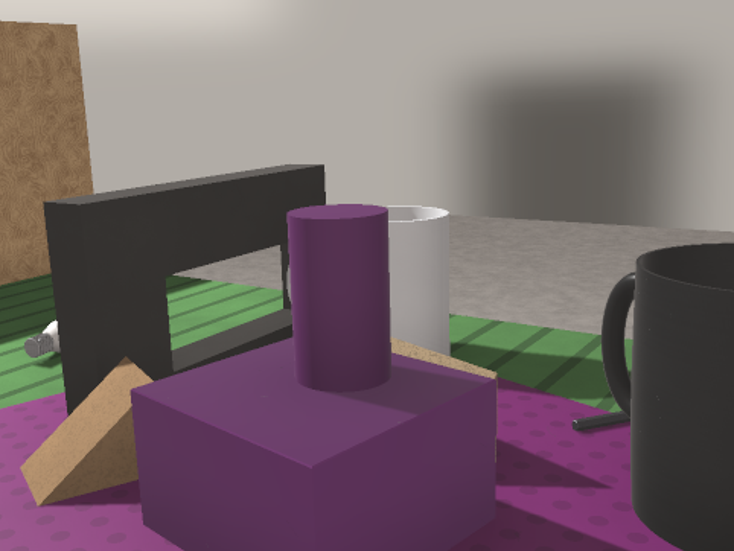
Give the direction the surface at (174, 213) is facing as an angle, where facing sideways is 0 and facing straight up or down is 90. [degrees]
0
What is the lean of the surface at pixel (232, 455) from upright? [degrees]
0
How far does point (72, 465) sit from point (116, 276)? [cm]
10.1
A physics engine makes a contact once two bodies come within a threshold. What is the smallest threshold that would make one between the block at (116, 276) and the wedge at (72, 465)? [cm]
1.4
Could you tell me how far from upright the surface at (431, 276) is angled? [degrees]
0
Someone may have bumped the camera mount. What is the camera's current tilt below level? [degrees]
13
